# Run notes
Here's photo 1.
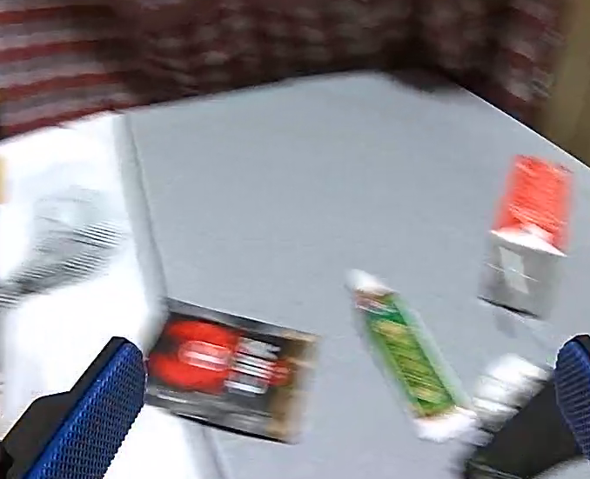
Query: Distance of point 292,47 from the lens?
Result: 617 mm
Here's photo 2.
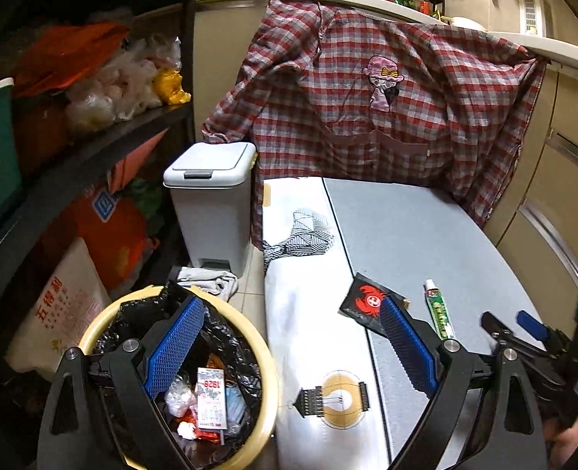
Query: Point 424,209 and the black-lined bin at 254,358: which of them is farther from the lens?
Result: point 424,209
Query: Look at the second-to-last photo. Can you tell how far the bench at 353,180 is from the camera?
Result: 428 mm
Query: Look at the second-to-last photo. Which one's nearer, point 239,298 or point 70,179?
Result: point 239,298
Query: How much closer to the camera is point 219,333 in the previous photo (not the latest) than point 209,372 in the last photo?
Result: 62 mm
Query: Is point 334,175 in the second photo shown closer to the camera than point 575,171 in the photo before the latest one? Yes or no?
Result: no
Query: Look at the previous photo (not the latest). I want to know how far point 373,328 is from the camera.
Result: 293 mm
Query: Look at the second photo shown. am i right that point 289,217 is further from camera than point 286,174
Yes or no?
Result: no
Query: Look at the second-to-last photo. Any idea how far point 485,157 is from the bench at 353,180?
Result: 130 mm
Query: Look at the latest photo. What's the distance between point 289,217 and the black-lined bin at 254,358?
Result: 246 mm
